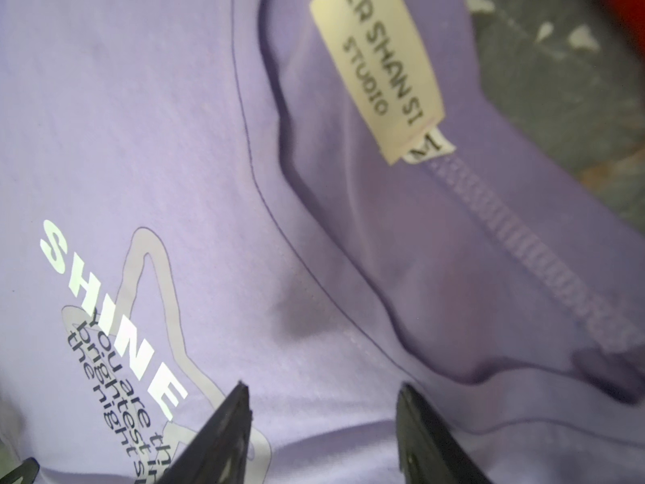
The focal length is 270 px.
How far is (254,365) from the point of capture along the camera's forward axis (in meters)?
0.121

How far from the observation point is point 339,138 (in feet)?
0.275

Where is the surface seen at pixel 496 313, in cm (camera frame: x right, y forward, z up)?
(5.0, 7.8, -2.0)

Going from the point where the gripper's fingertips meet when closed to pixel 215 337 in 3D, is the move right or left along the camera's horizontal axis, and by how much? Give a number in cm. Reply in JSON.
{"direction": "left", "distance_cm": 5.0}

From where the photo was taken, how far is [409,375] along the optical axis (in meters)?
0.093

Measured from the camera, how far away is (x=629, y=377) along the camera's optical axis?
0.067 metres

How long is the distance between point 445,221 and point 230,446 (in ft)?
0.272

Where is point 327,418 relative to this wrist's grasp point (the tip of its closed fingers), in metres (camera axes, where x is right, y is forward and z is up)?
(0.002, 0.017, -0.018)

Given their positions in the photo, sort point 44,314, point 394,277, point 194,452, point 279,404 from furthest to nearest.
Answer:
1. point 44,314
2. point 279,404
3. point 394,277
4. point 194,452

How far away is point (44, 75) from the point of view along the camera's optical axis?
0.439 feet

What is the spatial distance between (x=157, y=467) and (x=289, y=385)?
5.91 inches

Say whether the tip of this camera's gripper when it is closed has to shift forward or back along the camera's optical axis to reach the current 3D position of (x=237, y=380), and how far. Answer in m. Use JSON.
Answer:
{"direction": "forward", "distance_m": 0.035}

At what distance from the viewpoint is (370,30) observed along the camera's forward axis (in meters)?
0.073

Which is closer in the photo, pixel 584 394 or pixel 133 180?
pixel 584 394

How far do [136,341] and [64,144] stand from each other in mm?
105

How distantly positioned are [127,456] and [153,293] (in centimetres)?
15.5

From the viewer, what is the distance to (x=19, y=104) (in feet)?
0.492

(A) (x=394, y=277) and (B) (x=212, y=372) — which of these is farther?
(B) (x=212, y=372)

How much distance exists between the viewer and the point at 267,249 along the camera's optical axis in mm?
104

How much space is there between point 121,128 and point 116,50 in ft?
0.092

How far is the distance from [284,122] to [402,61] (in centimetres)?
3.8

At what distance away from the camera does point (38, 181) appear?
0.162m

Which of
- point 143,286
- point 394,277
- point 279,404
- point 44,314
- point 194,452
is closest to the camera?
point 194,452

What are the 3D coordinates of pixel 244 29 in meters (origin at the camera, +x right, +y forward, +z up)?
(-0.025, 0.086, 0.063)

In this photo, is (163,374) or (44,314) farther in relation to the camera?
(44,314)

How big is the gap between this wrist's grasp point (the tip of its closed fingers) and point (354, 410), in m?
0.019

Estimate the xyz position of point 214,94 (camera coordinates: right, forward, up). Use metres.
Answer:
(-0.037, 0.095, 0.048)
